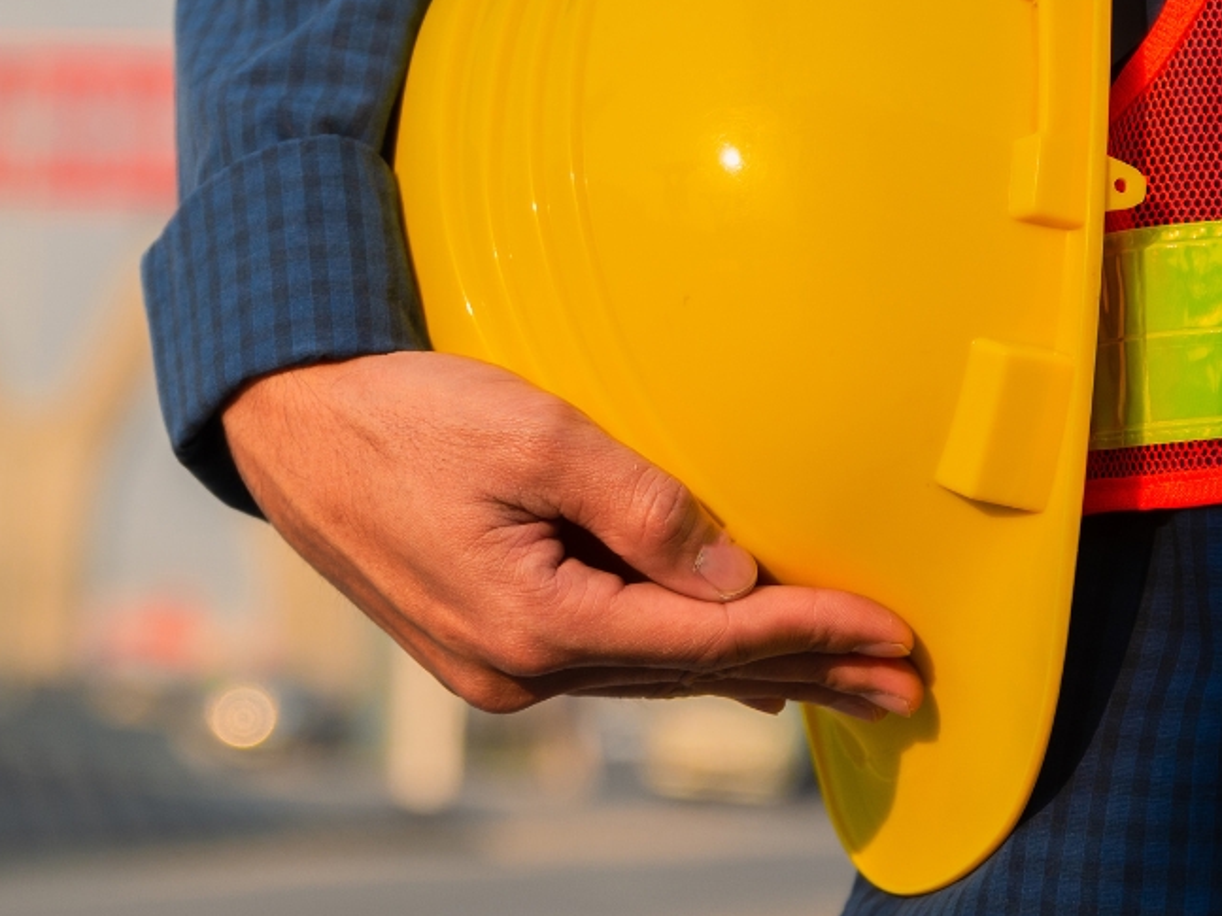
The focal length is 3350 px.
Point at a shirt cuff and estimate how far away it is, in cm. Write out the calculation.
Position in the image: (274, 284)
Edges: (169, 435), (373, 152)
Apparent size = √((373 - 169)² + (435 - 152)²) = 349 px
Actual size ≈ 8.7 cm
Depth = focal length · actual size / apparent size = 3350 · 8.7 / 349 = 83.5 cm
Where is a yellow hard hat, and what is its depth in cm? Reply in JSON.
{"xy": [813, 206], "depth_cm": 80.3}
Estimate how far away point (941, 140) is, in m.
0.799
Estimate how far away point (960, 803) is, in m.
0.809
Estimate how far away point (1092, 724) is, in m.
0.785
